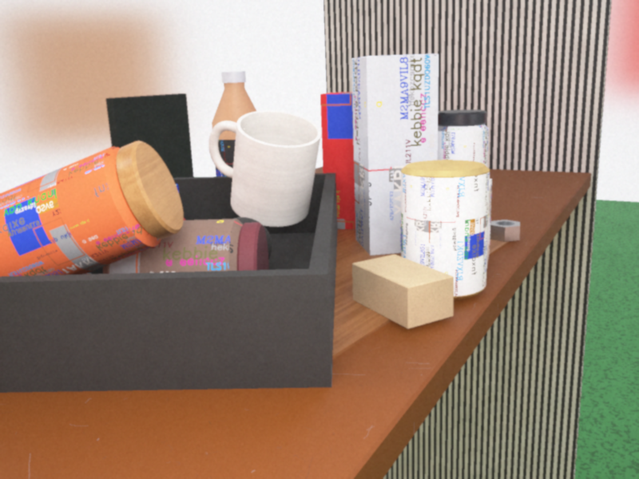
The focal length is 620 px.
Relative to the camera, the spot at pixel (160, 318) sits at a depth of 38.3 centimeters.
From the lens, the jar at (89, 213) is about 39.6 centimeters away.
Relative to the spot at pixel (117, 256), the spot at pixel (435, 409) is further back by 99.2 centimeters.
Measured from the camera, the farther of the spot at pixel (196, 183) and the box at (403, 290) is the spot at pixel (196, 183).
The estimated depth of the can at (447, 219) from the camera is 50.1 centimeters.
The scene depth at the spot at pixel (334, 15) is 130.3 centimeters.
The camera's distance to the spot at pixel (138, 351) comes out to 38.9 centimeters.
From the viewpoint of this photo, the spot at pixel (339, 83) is 133.6 centimeters away.
